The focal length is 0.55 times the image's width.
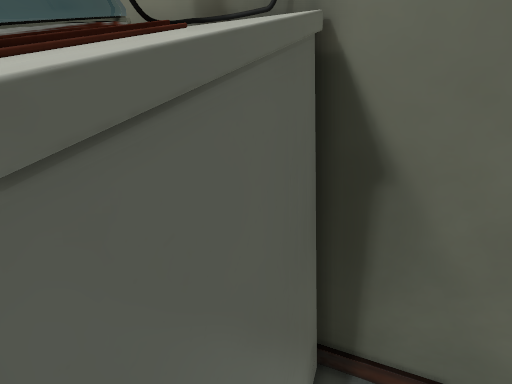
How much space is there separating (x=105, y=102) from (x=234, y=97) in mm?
108

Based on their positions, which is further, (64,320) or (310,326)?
(310,326)

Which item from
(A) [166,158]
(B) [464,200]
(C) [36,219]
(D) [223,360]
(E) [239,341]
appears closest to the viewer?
(C) [36,219]

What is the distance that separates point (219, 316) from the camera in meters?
0.21

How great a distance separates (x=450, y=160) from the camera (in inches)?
15.37

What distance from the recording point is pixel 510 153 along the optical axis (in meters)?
0.36

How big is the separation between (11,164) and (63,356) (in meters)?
0.07

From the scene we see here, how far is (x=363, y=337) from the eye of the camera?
65.7 centimetres

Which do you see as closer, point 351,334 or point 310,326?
point 310,326

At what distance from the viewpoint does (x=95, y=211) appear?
106 mm

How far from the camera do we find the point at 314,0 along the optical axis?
0.35m

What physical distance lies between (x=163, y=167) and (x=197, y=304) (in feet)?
0.30

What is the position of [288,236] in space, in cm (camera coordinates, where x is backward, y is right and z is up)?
(-35.3, 4.0, -5.4)

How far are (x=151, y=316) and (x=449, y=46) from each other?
39.9 centimetres

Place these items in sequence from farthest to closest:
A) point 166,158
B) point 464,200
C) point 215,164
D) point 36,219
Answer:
point 464,200
point 215,164
point 166,158
point 36,219

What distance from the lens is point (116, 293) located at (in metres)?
0.12

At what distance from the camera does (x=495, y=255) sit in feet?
1.43

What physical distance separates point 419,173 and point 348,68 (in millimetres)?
180

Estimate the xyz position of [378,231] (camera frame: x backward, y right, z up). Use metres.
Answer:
(-0.494, 0.209, -0.067)

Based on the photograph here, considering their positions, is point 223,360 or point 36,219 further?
point 223,360

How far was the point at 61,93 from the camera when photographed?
0.264 feet

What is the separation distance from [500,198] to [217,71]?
43.1cm

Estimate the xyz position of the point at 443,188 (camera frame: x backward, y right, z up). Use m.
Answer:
(-0.413, 0.268, 0.005)
